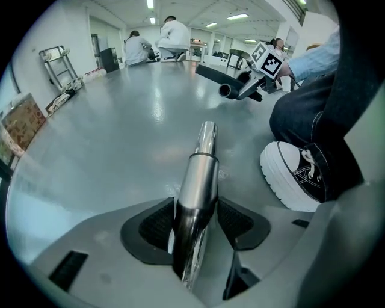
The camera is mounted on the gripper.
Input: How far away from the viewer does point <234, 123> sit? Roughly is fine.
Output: 0.23m
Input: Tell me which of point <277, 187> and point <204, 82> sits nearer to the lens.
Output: Point <277, 187>
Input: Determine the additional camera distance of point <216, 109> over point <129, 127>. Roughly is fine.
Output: 0.07m
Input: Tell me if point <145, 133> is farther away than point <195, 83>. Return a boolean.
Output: False
